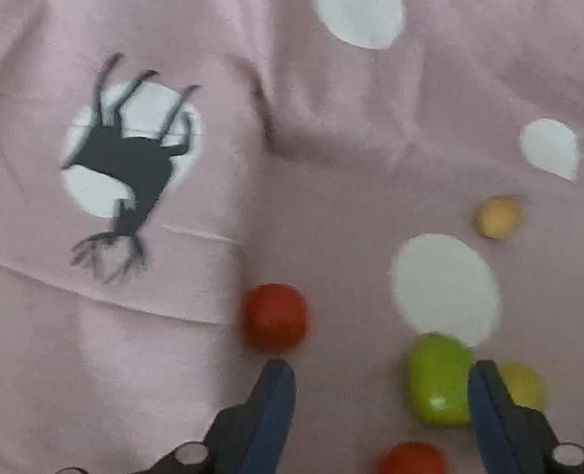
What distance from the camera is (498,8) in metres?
0.246

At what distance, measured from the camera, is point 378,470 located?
0.154 meters

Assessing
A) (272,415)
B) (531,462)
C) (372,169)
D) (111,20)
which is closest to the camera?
(531,462)

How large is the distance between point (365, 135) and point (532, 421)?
18.1 cm

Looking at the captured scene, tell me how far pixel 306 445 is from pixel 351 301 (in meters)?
0.073

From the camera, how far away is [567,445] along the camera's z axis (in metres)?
0.067

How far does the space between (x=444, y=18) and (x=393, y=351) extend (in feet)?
0.732

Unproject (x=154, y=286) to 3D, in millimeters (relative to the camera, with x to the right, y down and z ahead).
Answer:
(-56, 19, 169)

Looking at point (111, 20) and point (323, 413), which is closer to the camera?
point (323, 413)

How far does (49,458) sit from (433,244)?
0.222m

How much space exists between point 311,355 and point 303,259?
48mm

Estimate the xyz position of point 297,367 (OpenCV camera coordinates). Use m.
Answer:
(0.001, 0.055, 0.182)

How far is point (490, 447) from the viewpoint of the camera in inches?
3.16

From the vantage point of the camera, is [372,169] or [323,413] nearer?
[323,413]

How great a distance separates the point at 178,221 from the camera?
7.12 inches

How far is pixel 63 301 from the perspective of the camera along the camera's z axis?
16.9 centimetres

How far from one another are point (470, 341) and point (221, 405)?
5.46 inches

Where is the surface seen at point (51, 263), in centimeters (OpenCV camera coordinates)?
(-10.8, 1.0, 17.4)

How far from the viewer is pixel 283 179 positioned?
22.9 cm

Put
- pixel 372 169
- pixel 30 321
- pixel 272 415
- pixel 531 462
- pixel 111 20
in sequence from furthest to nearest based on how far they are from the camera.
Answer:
pixel 372 169 > pixel 111 20 > pixel 30 321 > pixel 272 415 > pixel 531 462

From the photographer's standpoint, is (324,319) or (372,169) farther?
(372,169)

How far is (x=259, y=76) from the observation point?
210 mm

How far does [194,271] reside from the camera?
16.6cm
